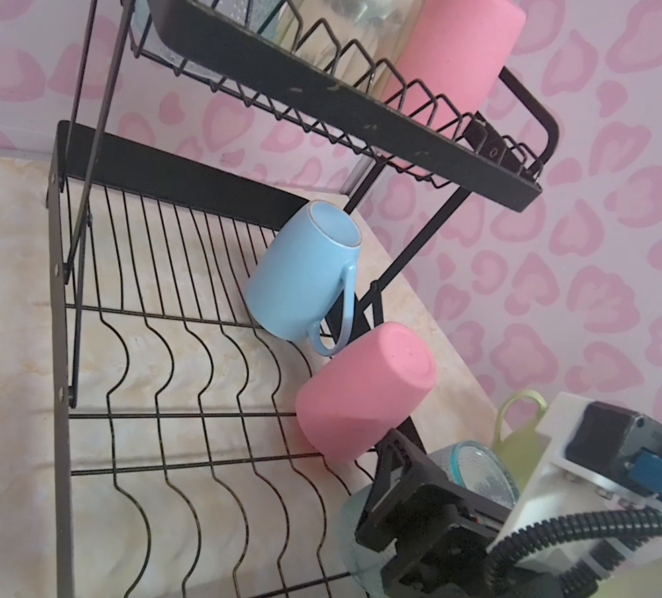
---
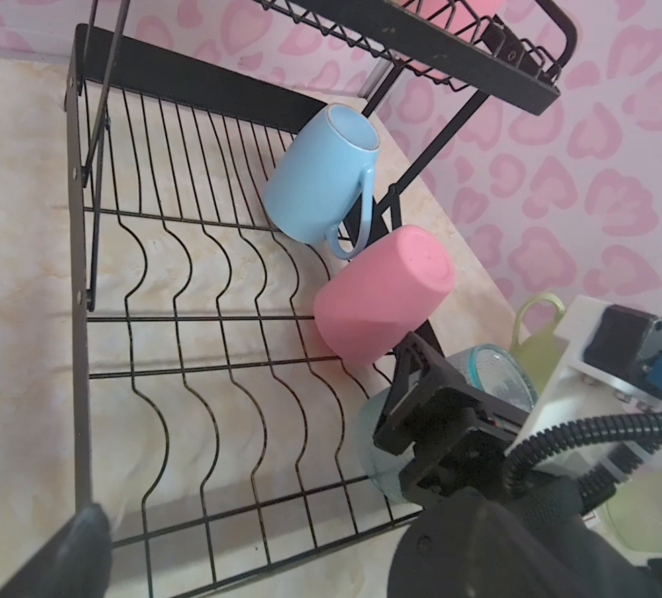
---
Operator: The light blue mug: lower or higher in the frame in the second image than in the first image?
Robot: Higher.
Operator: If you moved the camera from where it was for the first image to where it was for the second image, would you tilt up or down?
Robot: Down.
